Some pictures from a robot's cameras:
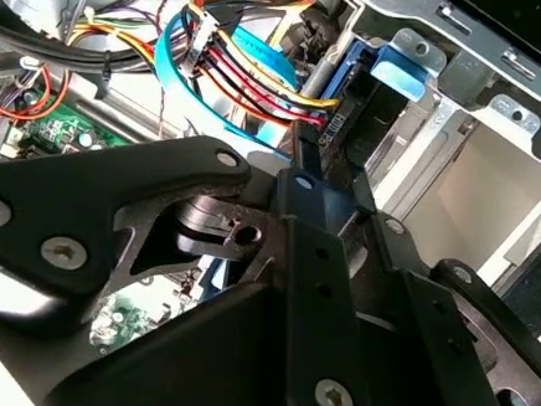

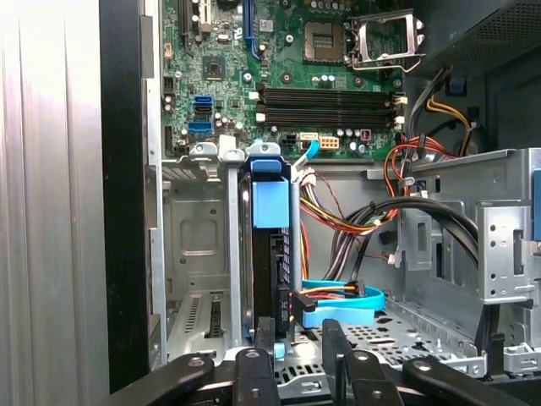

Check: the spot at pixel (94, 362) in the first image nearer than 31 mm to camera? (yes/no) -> No
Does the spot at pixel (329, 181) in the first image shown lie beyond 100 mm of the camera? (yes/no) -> Yes
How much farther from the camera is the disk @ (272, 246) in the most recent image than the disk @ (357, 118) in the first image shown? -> 39 mm
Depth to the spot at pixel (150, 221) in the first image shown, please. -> 96 mm
